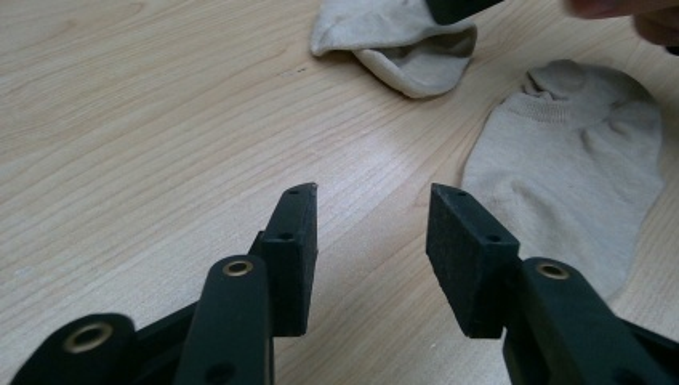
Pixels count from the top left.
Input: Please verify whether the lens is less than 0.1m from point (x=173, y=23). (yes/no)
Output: no
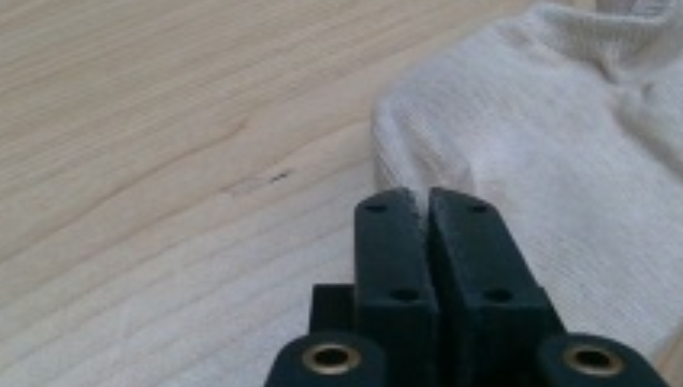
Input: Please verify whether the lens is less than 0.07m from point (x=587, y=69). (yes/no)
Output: no
